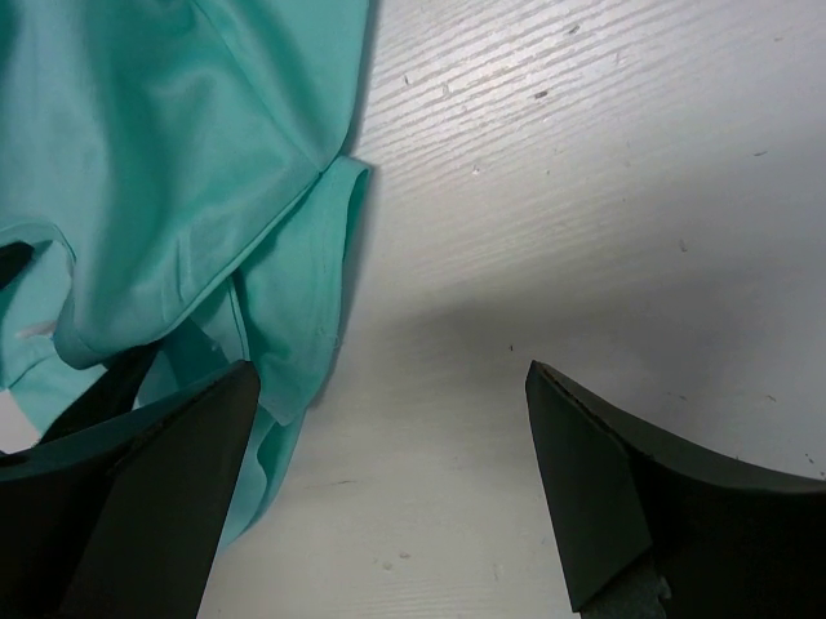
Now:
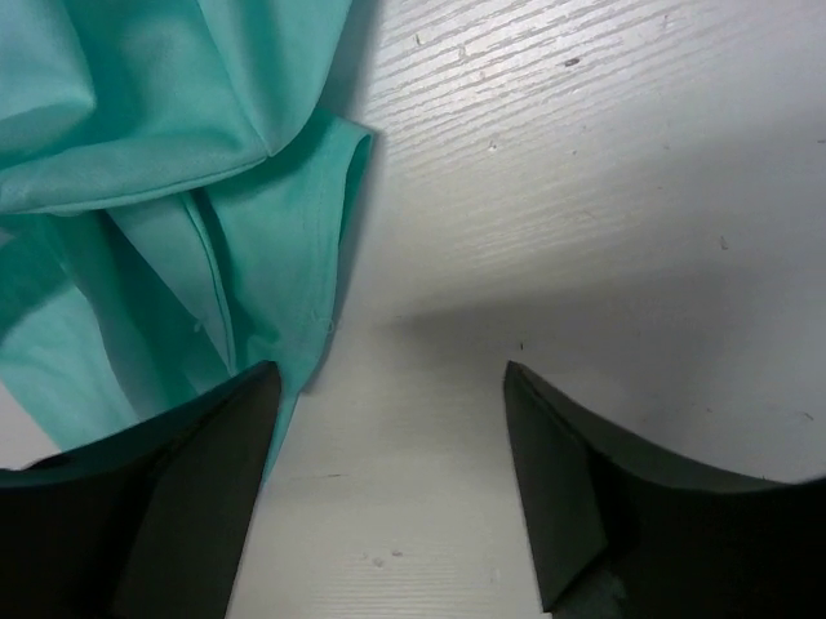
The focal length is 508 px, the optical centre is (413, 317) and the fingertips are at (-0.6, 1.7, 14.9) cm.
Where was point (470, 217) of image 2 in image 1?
[459, 233]
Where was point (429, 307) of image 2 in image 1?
[427, 316]
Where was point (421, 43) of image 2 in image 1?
[409, 82]
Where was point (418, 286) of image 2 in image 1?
[416, 299]
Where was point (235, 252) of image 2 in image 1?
[247, 276]
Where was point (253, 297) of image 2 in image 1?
[266, 317]
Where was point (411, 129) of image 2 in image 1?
[403, 157]
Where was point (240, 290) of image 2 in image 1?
[254, 312]
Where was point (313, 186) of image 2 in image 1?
[319, 214]
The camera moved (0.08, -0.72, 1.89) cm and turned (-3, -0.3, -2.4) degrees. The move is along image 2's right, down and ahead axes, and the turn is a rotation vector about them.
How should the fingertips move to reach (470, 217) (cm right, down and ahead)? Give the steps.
Match in image 1: (459, 233)
Lens distortion: small, but the point shifts too little to triangulate reliably
Estimated depth ~ 18.2 cm
Right of the camera = (x - centre x) * depth / focal length = (470 - 413) * 18.2 / 508 = 2.0 cm
Down from the camera = (y - centre y) * depth / focal length = (217 - 317) * 18.2 / 508 = -3.6 cm
Offset = (right, down, depth) - fingertips = (2.0, -3.6, 18.2) - (-0.6, 1.7, 14.9) = (2.6, -5.3, 3.3) cm
Between the fingers? no
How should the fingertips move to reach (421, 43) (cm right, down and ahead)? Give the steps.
Match in image 1: (409, 82)
Lens distortion: small
Corrected for the turn = (409, 82) rotated by (3, 0.3, 2.4) degrees = (422, 49)
Disparity in y = 49 - 43 = 6 px, too small to triangulate
Estimated depth ~ 16.7 cm
Right of the camera = (x - centre x) * depth / focal length = (421 - 413) * 16.7 / 508 = 0.3 cm
Down from the camera = (y - centre y) * depth / focal length = (43 - 317) * 16.7 / 508 = -9.0 cm
Offset = (right, down, depth) - fingertips = (0.3, -9.0, 16.7) - (-0.6, 1.7, 14.9) = (0.9, -10.7, 1.8) cm
Between the fingers? no
